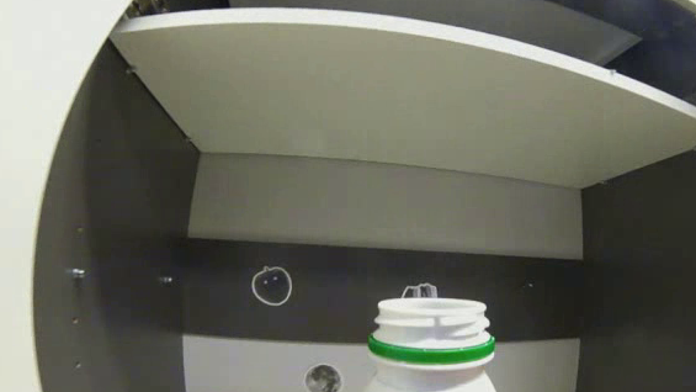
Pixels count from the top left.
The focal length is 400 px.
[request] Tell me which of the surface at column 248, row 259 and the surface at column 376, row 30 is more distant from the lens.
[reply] the surface at column 248, row 259
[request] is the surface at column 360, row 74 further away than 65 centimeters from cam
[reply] no
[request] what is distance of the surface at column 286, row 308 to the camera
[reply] 40.3 centimeters
